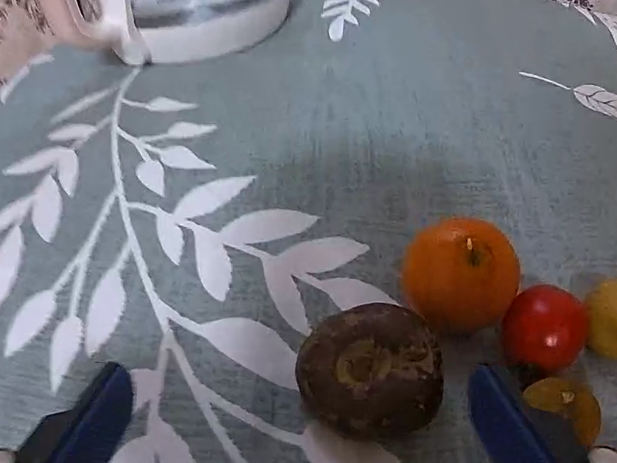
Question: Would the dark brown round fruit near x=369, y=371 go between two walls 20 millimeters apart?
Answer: No.

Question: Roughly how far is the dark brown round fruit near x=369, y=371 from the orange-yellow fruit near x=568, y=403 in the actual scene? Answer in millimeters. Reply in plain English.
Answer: The distance of the dark brown round fruit near x=369, y=371 from the orange-yellow fruit near x=568, y=403 is about 59 millimeters.

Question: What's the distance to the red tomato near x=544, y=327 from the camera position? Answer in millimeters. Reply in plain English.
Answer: From the viewpoint of this photo, the red tomato near x=544, y=327 is 123 millimeters away.

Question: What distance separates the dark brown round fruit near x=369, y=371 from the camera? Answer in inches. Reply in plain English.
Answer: Seen from the camera, the dark brown round fruit near x=369, y=371 lies at a depth of 4.7 inches.

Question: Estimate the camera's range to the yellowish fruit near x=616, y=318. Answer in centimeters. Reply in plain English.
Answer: The yellowish fruit near x=616, y=318 lies at roughly 12.4 centimeters from the camera.

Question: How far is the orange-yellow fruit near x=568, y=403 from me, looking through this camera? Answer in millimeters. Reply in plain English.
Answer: Seen from the camera, the orange-yellow fruit near x=568, y=403 lies at a depth of 105 millimeters.

